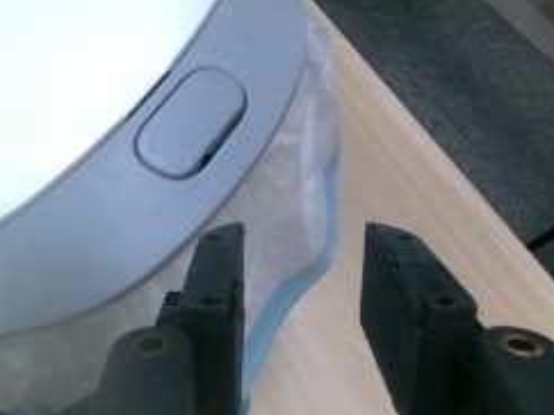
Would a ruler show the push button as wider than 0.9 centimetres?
yep
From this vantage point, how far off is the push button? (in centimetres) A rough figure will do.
15 centimetres
